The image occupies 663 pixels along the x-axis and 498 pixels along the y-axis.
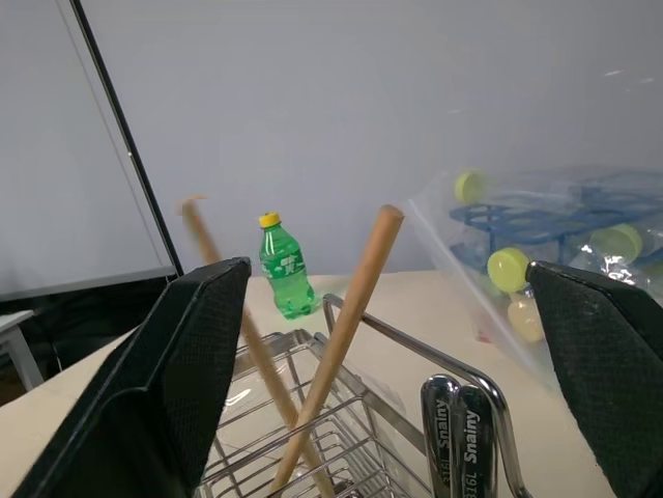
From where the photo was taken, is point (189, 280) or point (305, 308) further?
point (305, 308)

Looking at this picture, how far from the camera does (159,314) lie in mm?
68

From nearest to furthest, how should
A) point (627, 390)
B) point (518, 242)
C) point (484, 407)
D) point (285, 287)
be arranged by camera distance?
point (627, 390) → point (484, 407) → point (518, 242) → point (285, 287)

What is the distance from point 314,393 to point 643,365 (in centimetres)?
14.0

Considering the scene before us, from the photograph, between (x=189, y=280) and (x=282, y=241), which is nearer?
(x=189, y=280)

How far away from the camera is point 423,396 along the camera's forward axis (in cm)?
13.3

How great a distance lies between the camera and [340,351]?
173 millimetres

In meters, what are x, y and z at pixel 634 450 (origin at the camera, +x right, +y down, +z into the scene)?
(0.049, 0.033, 0.065)

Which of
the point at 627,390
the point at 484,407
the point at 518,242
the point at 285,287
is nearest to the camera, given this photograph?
the point at 627,390

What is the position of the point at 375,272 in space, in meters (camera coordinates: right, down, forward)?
(0.018, 0.009, 0.156)

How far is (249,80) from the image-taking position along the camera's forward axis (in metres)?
0.829

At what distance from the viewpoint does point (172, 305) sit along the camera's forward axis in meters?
0.070

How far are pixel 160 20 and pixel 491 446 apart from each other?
0.996 meters

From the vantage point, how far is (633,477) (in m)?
0.066

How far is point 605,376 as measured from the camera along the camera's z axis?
0.072m

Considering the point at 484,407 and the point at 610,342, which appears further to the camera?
the point at 484,407

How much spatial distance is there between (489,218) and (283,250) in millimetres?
334

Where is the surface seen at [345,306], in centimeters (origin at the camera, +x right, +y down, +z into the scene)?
(0.7, 2.4, 16.7)

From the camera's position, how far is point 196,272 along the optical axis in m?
0.086

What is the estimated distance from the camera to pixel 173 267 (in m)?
1.166
